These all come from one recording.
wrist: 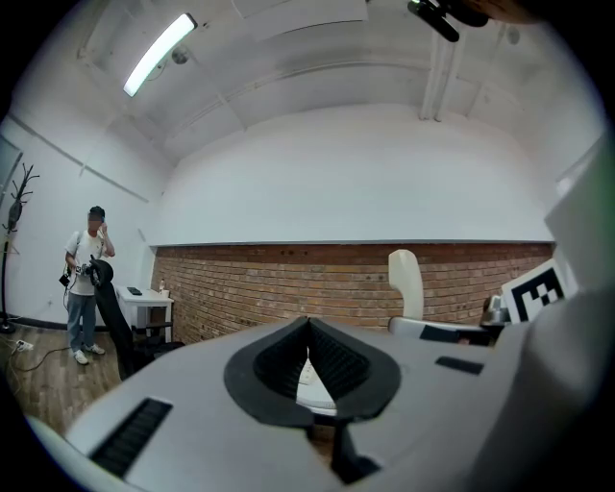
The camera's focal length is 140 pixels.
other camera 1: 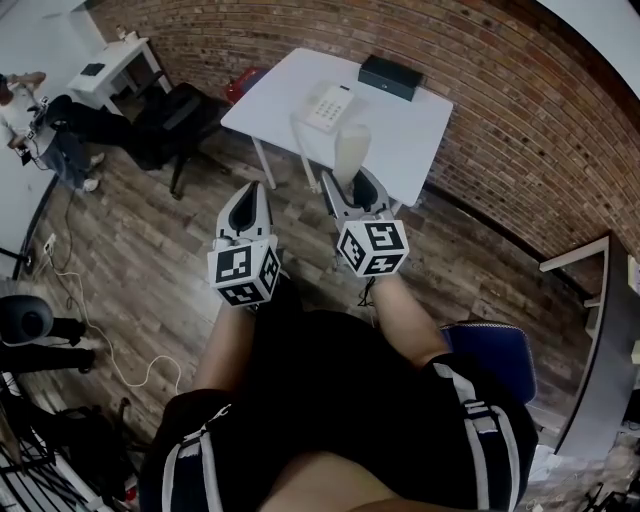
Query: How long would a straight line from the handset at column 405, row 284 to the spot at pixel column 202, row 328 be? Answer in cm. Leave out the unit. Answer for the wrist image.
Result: 174
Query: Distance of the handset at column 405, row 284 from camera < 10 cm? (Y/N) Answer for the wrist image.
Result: N
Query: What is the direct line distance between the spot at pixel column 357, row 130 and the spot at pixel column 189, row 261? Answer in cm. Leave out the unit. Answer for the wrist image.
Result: 229
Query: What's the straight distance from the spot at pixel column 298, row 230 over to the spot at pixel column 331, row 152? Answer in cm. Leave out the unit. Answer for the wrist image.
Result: 76
